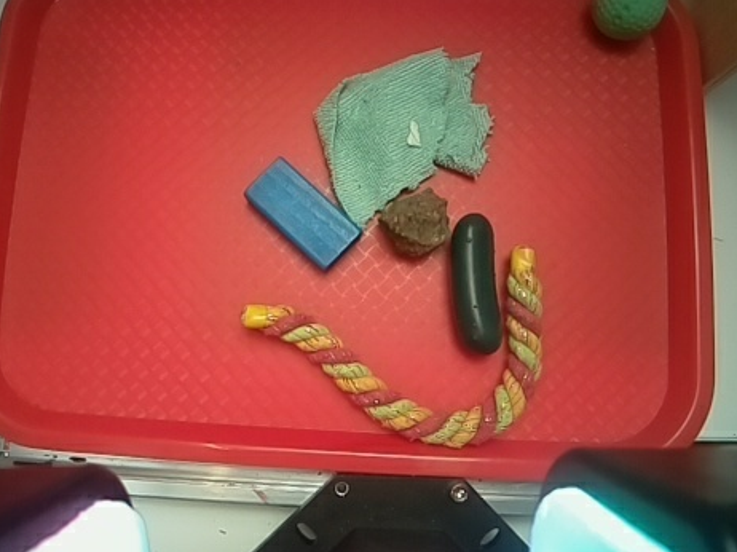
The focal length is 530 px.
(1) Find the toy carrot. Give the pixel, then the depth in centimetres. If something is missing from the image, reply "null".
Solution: null
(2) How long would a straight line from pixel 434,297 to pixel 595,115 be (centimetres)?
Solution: Roughly 14.4 cm in a straight line.
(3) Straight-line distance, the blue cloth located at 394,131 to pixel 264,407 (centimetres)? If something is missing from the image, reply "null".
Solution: I'd say 16.8 cm.
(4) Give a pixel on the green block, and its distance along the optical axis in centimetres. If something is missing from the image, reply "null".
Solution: null
